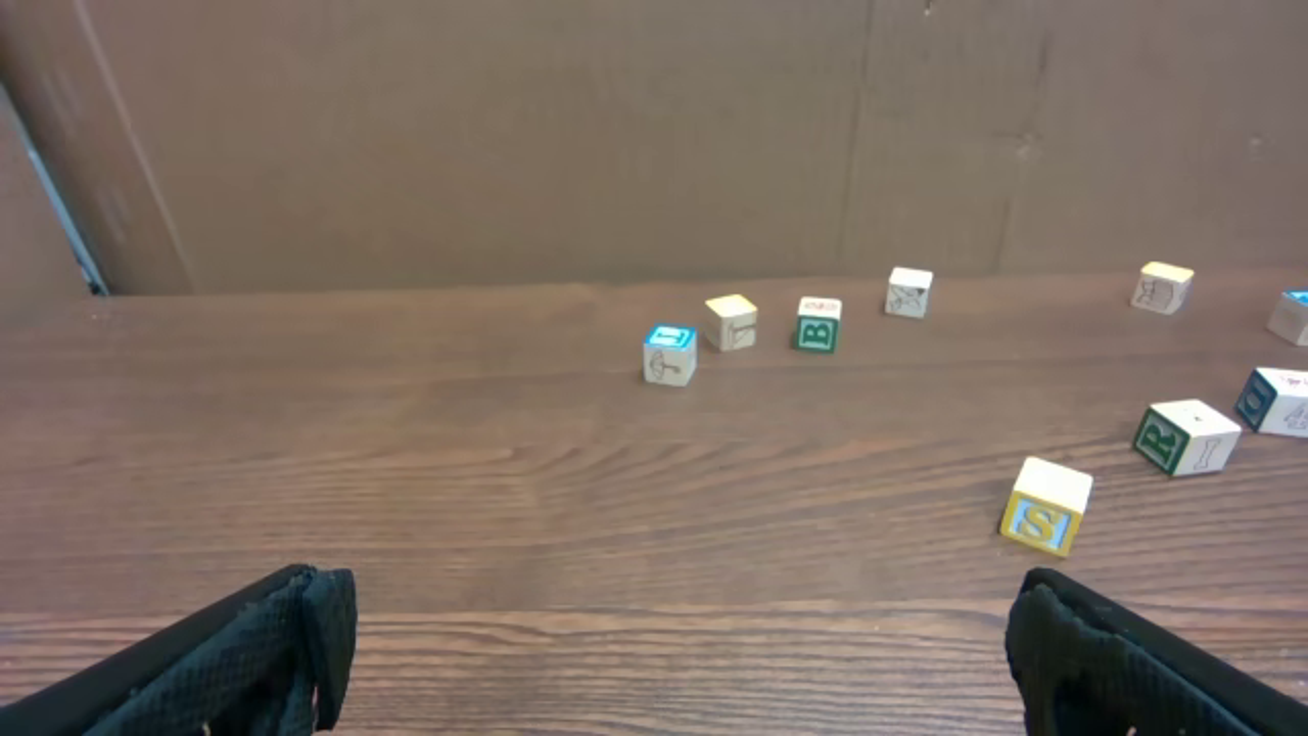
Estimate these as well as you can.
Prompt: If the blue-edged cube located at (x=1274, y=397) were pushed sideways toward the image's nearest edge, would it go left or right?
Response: right

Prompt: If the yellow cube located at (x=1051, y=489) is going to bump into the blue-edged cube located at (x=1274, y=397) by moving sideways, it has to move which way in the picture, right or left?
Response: right

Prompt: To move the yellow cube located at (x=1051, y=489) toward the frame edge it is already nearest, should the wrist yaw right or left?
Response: left

